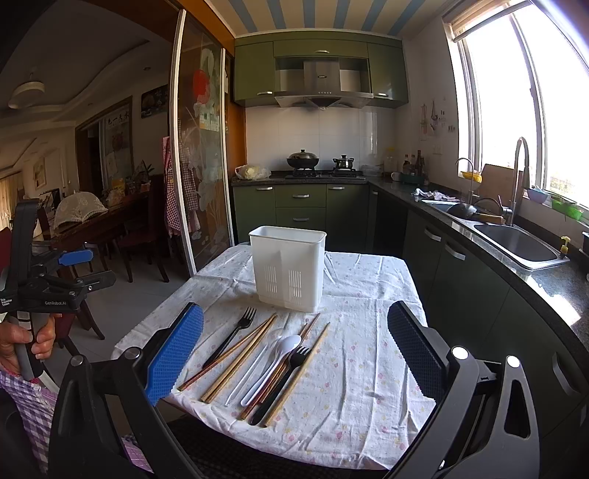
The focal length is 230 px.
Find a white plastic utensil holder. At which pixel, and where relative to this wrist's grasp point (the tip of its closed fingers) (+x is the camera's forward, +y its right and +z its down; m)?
[288,268], offset (0.293, -0.009, 0.010)

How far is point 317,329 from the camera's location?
15.86 inches

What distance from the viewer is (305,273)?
0.412m

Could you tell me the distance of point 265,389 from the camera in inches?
10.97

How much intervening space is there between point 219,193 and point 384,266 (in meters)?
1.561

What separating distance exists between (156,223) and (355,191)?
1770 millimetres

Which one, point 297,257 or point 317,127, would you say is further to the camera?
point 317,127

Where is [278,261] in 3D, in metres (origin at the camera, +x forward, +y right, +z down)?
(0.425, -0.027, 0.033)

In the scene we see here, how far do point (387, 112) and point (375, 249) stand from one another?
161.5cm

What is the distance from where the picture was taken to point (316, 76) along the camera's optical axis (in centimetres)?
177.2

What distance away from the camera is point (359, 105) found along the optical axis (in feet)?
6.588

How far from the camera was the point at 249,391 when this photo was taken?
276mm

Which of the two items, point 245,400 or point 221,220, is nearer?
point 245,400

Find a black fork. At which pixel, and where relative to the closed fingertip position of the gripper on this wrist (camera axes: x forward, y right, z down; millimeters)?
[230, 337], offset (248, -114, 134)

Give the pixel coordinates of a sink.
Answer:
(523, 245)

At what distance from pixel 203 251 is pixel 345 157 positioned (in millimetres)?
1589

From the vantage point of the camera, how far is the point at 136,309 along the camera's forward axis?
4.779 ft

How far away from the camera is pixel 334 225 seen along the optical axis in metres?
2.112

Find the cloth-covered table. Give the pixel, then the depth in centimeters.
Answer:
(368, 332), 38.5 centimeters

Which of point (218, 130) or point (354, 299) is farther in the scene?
point (218, 130)

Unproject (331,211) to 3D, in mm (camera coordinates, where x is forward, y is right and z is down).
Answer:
(2056, 359, -292)
